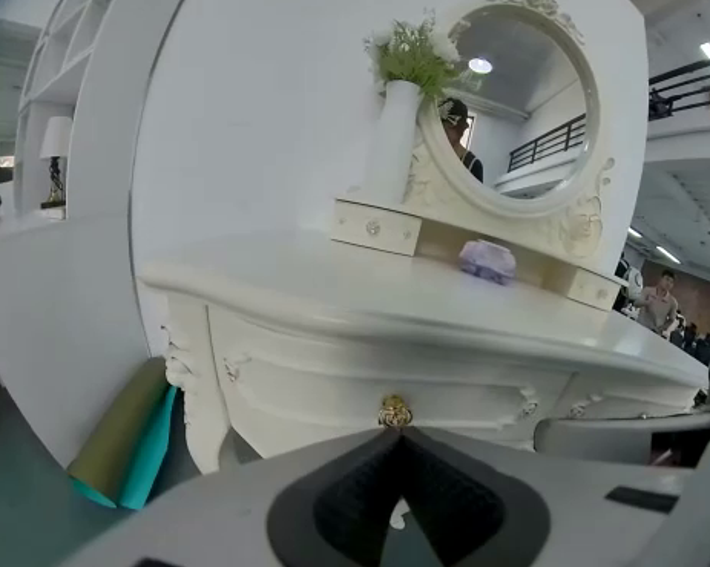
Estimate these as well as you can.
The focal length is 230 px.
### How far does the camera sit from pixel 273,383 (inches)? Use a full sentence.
From the lens, pixel 273,383 is about 7.7 inches away.

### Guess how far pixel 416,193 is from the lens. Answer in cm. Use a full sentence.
Pixel 416,193 is at a depth of 50.4 centimeters.

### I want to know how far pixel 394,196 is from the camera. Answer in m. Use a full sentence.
Seen from the camera, pixel 394,196 lies at a depth of 0.445 meters.

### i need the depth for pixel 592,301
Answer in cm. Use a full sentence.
Pixel 592,301 lies at roughly 36.7 centimeters from the camera.

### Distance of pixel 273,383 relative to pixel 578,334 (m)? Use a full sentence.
The Euclidean distance from pixel 578,334 to pixel 273,383 measures 0.327 meters.

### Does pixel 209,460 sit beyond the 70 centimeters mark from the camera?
nope

